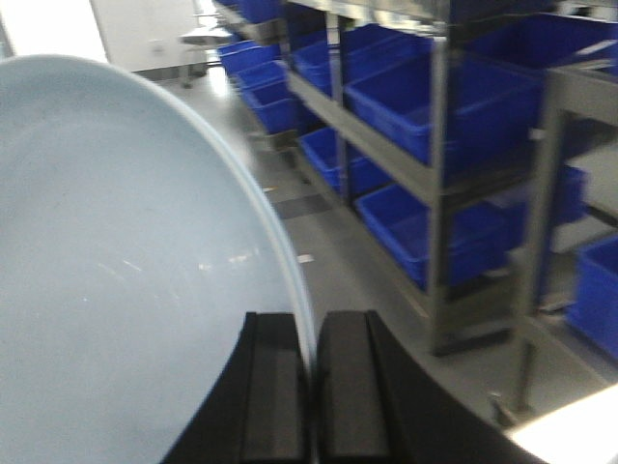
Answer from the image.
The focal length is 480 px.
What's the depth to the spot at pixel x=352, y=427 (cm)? around 7.8cm
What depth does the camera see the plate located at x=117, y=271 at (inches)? around 6.2in
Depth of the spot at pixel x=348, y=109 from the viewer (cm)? around 167.1cm
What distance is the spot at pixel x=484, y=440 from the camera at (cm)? around 6.6cm
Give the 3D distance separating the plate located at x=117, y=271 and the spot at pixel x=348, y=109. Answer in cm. around 157.7cm
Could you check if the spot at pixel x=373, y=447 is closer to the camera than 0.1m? yes
